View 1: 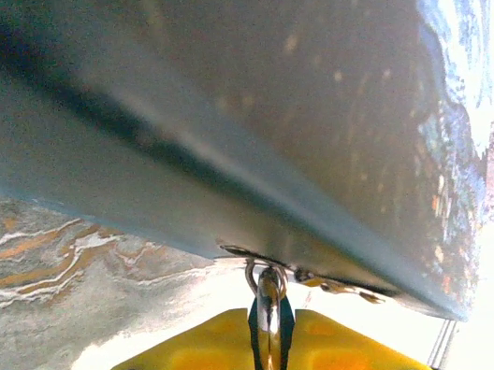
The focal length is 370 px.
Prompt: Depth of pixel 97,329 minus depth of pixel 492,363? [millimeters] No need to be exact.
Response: -498

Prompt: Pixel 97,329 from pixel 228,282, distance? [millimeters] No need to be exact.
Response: 50

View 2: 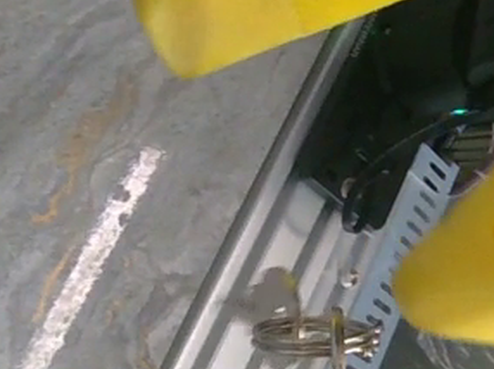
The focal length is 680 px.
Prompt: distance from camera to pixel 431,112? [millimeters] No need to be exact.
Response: 375

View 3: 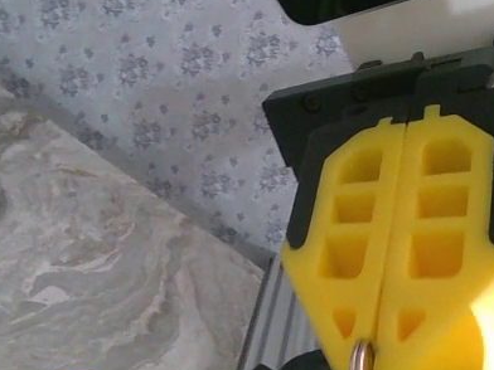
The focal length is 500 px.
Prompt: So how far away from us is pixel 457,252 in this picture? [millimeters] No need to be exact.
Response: 90

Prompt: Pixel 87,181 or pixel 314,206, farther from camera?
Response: pixel 87,181

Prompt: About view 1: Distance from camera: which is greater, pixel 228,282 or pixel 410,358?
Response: pixel 228,282

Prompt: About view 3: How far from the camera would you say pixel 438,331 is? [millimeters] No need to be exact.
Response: 80

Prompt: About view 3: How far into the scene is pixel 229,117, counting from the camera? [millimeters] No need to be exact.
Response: 670

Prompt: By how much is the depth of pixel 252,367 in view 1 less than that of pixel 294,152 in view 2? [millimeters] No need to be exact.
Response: 308

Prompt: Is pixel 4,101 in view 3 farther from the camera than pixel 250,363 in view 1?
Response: Yes

